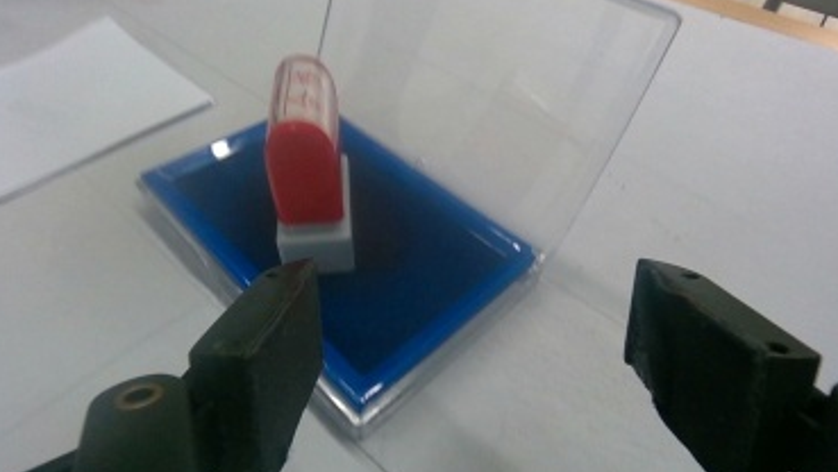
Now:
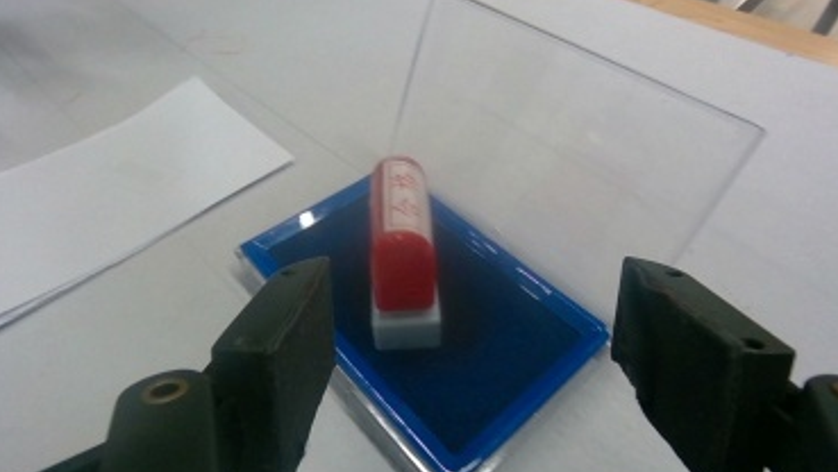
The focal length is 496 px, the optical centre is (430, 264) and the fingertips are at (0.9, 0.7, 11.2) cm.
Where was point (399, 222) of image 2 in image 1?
[295, 113]
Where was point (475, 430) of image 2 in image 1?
[388, 350]
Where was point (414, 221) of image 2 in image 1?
[313, 114]
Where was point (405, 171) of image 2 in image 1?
[308, 69]
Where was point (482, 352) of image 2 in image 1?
[399, 274]
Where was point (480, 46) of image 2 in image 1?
out of view
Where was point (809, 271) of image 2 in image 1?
[737, 205]
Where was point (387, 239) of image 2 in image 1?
[280, 130]
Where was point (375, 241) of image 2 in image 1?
[272, 140]
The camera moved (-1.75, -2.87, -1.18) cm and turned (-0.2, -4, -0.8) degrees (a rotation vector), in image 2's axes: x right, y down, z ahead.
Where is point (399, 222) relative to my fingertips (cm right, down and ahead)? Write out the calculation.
In image 1: (295, 113)
Lens distortion: small
Without the rotation = (295, 113) rotated by (0.2, 4, 0.8) degrees = (334, 112)
Shift in y = 112 - 222 = -110 px
Pixels from centre = 112 - 264 = -152 px
Depth = (focal length × move down - pixels from centre × move ahead) / shift = (496 × (-2.87) - (-152) × (-1.18)) / (-110) = (-1423.52 - 179.36) / (-110) = -1602.88 / (-110) = 14.6 cm
Right of the camera = (x - centre x) × depth / focal length = (399 - 430) × 14.6 / 496 = -0.9 cm
Down from the camera = (y - centre y) × depth / focal length = (222 - 264) × 14.6 / 496 = -1.2 cm
Offset = (right, down, depth) - fingertips = (-0.9, -1.2, 14.6) - (0.9, 0.7, 11.2) = (-1.8, -1.9, 3.4) cm
Between the fingers? no
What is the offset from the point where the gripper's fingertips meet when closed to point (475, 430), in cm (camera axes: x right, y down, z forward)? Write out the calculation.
In image 1: (388, 350)
Lens distortion: small
Without the rotation = (388, 350) rotated by (0.2, 4, 0.8) degrees = (422, 348)
Shift in y = 348 - 430 = -82 px
Pixels from centre = 348 - 264 = 84 px
Depth = (focal length × move down - pixels from centre × move ahead) / shift = (496 × (-2.87) - 84 × (-1.18)) / (-82) = (-1423.52 - (-99.12)) / (-82) = -1324.4 / (-82) = 16.2 cm
Right of the camera = (x - centre x) × depth / focal length = (475 - 430) × 16.2 / 496 = 1.5 cm
Down from the camera = (y - centre y) × depth / focal length = (430 - 264) × 16.2 / 496 = 5.4 cm
Offset = (right, down, depth) - fingertips = (1.5, 5.4, 16.2) - (0.9, 0.7, 11.2) = (0.6, 4.7, 5.0) cm
Between the fingers? no
